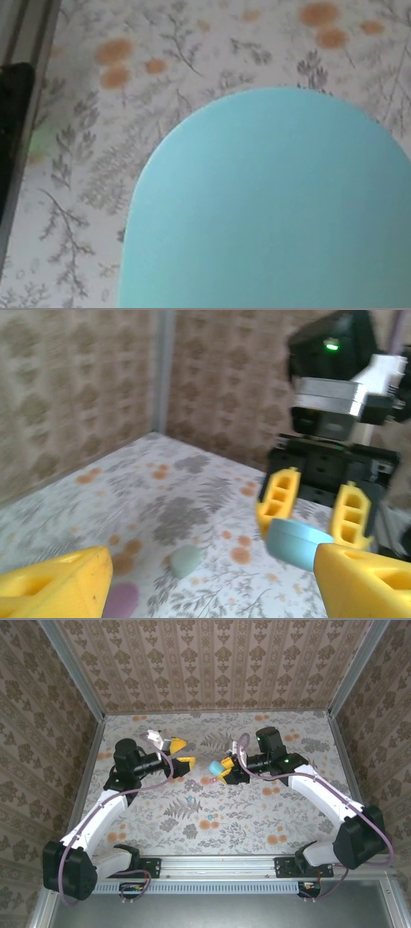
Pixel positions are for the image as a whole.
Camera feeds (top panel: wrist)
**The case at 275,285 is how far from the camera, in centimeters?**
Close to 6.8 centimeters.

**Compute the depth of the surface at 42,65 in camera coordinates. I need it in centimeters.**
The depth is 57.0 centimeters.

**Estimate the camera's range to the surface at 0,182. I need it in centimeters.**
It's about 47.0 centimeters away.

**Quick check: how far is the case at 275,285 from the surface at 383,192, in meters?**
0.017 meters

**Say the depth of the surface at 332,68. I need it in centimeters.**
Estimated at 47.9 centimeters.

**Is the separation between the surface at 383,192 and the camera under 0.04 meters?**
no

